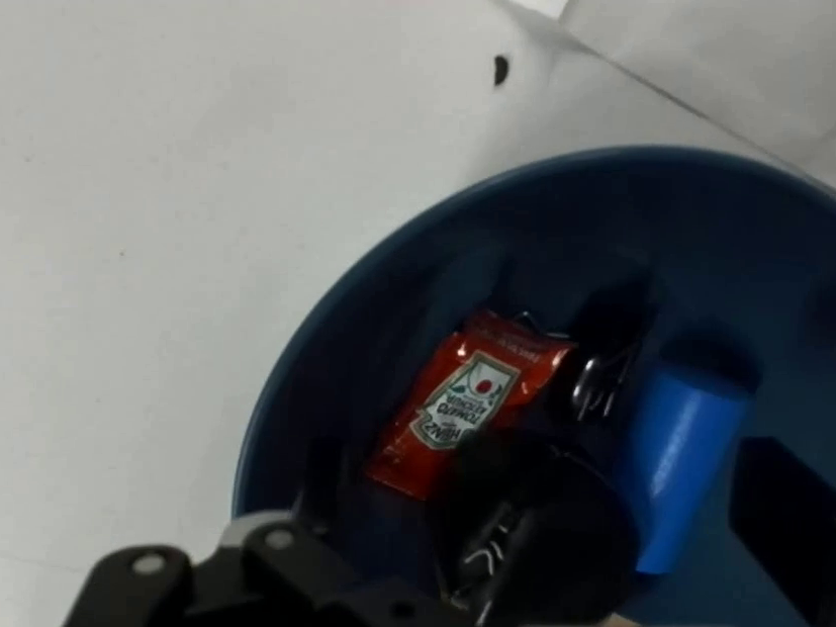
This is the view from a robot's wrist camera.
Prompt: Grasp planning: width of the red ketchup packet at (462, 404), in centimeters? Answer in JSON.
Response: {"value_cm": 2.5}

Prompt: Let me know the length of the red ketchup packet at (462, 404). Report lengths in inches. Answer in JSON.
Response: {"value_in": 2.5}

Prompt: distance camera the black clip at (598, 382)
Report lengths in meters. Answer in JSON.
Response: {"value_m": 0.211}

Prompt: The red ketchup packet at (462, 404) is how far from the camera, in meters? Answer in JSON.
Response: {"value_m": 0.211}

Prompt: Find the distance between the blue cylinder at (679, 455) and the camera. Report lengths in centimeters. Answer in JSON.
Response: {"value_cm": 20.9}

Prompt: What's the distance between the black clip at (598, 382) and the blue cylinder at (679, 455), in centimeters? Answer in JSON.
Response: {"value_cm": 3.0}

